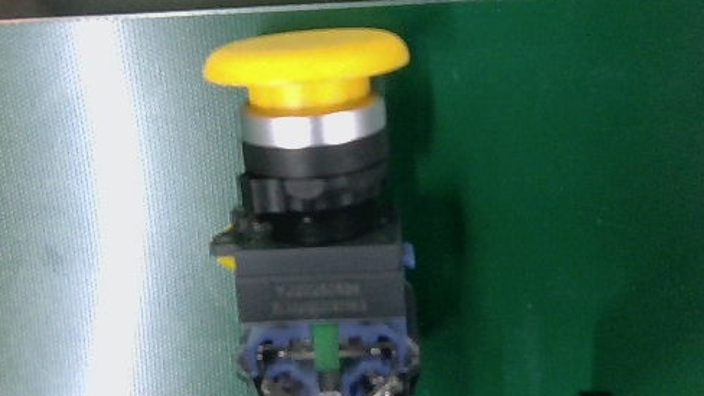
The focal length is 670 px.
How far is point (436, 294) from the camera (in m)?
0.155
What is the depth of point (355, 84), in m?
0.124
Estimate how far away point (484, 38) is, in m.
0.145
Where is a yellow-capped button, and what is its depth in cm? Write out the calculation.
Location: (302, 72)
Endpoints: (208, 80), (405, 64)
Size in the image = sqrt((405 - 208)^2 + (80 - 64)^2) = 198 px
True size: about 3.7 cm
Depth = focal length * true size / size in the image = 670 * 3.7 / 198 = 12.5 cm
